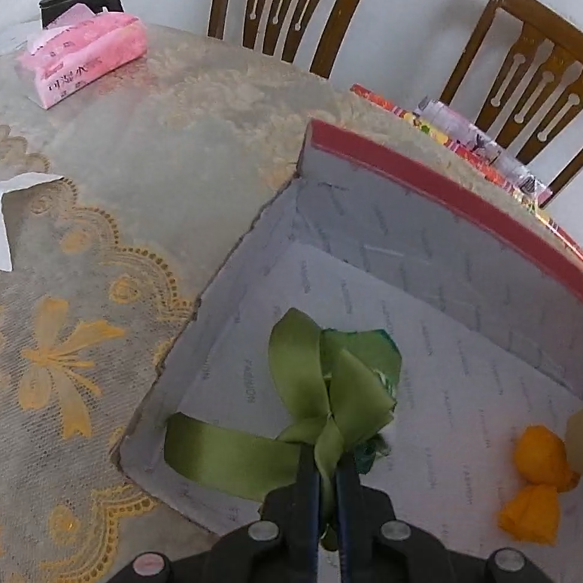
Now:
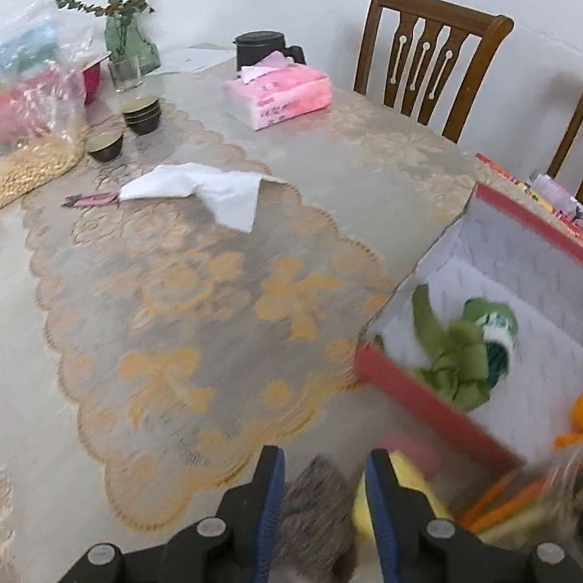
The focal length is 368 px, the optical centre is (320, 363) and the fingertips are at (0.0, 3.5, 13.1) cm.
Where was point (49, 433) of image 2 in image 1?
out of view
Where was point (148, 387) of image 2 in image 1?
out of view
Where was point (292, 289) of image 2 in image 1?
[58, 353]
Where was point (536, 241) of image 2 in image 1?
[427, 205]
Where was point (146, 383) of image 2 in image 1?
out of view
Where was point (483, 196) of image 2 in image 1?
[324, 143]
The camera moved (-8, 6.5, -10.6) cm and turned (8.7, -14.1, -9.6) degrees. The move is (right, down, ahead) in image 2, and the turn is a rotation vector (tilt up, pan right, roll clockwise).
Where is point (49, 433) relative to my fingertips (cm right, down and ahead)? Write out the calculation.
Same point in image 1: out of view, so can't triangulate
Depth ≈ 24.4 cm
Right of the camera ≈ -22.8 cm
Down from the camera ≈ 5.8 cm
From the fingertips = (right, down, depth) − fingertips = (-22.8, 5.8, 24.4) − (0.0, 3.5, 13.1) = (-22.8, 2.3, 11.3) cm
Would the fingertips close on that exact spot? no
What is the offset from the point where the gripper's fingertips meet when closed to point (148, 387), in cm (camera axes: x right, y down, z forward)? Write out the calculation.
Same point in image 1: out of view, so can't triangulate
Depth ≈ 26.6 cm
Right of the camera ≈ -13.5 cm
Down from the camera ≈ 1.9 cm
From the fingertips = (right, down, depth) − fingertips = (-13.5, 1.9, 26.6) − (0.0, 3.5, 13.1) = (-13.5, -1.6, 13.5) cm
Would the fingertips close on that exact spot? no
